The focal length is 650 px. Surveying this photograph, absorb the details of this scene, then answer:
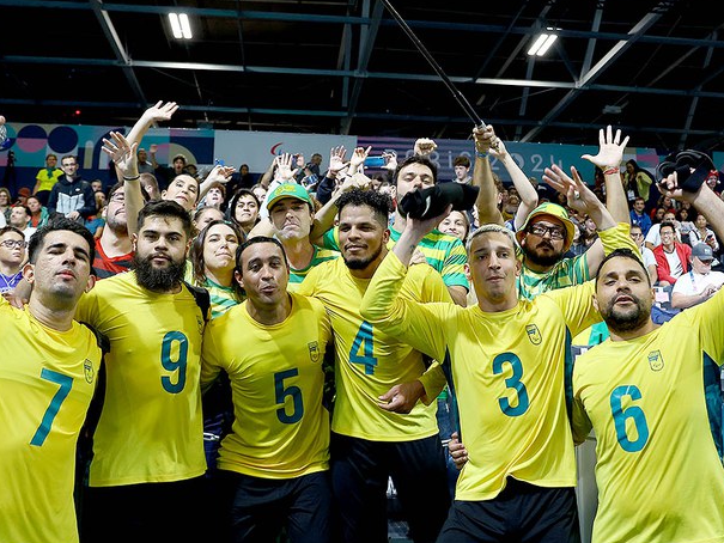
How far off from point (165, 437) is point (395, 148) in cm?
1216

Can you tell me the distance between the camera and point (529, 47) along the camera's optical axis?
15.4m

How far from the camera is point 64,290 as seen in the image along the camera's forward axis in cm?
301

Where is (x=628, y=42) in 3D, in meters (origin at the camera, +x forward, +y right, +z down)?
(14.41, 5.94, -5.10)

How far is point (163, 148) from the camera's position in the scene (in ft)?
44.8

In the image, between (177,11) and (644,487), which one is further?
(177,11)

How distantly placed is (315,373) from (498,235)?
123 centimetres

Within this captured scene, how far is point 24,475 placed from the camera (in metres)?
2.75

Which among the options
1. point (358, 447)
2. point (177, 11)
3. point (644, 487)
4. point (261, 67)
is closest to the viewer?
point (644, 487)

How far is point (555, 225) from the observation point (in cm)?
431

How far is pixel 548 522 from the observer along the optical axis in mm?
2812

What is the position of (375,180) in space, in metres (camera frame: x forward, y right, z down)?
(7.65, 0.15, -1.08)

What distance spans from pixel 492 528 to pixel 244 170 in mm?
11499

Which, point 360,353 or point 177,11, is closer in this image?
point 360,353

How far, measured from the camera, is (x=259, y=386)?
344 centimetres

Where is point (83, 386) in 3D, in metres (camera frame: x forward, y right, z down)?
(3.03, -1.29, 0.53)

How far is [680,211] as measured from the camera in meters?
13.8

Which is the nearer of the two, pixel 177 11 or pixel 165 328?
pixel 165 328

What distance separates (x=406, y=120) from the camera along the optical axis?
61.5ft

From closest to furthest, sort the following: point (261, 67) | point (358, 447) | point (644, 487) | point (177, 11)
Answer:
point (644, 487)
point (358, 447)
point (177, 11)
point (261, 67)

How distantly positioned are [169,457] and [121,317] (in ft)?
2.48

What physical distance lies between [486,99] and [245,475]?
1774 centimetres

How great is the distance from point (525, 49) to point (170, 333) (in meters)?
14.8
